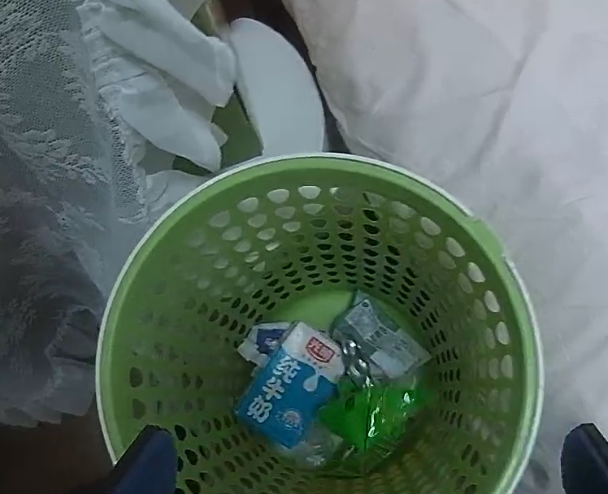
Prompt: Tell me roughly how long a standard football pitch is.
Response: About 105 metres

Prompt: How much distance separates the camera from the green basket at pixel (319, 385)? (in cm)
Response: ~45.9 centimetres

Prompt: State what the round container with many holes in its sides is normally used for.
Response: It is normally used for holding rubbish until it is thrown out.

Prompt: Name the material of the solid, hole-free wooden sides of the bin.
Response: The sides aren't wooden or solid; they're plastic with holes.

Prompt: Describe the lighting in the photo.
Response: The lighting is dim and soft, with darker areas near the lower corners.

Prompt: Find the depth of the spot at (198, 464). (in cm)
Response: ~34.2 centimetres

